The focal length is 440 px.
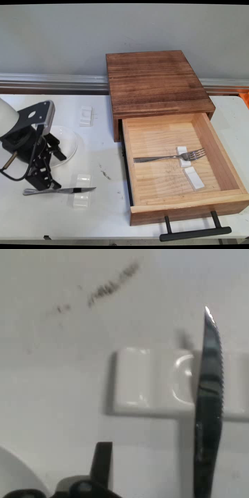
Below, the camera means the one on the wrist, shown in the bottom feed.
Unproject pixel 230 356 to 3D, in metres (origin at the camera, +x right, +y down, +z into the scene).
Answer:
(0.070, -0.011, 0.289)

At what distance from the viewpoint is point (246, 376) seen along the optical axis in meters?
0.286

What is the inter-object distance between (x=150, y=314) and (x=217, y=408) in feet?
0.264

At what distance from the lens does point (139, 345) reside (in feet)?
0.985

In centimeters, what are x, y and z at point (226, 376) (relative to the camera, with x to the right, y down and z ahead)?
(6.6, 0.2, 28.5)

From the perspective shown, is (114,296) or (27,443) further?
(114,296)

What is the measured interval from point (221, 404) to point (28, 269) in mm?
159

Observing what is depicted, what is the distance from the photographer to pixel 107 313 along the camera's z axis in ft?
0.994

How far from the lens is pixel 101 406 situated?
29.1 centimetres

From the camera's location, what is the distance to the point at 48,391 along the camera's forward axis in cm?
29.1

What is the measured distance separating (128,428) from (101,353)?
5.4 centimetres

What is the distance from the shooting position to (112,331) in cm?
30.1

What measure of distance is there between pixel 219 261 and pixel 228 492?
0.527ft

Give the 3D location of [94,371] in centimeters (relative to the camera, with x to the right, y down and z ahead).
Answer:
(-2.0, -0.1, 29.5)

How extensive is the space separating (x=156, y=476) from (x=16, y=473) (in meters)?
0.089

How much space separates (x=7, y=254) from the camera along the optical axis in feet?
1.004

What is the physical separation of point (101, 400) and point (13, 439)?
0.205 feet

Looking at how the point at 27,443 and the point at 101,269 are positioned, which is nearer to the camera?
the point at 27,443

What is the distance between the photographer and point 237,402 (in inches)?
11.09

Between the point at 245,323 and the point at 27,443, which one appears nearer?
the point at 27,443

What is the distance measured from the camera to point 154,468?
0.940 feet
